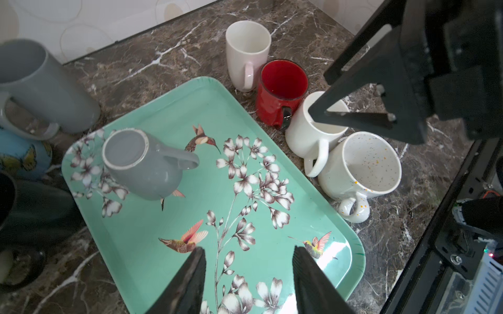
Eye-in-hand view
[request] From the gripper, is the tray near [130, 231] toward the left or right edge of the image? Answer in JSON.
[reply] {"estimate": "left"}
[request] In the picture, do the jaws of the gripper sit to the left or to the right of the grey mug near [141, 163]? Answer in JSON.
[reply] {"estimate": "right"}
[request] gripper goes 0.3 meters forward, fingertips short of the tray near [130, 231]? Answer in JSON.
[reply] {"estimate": false}
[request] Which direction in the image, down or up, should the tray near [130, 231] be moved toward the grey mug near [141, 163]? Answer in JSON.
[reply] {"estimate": "up"}
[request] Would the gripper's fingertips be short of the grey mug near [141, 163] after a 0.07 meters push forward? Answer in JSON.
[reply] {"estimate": true}
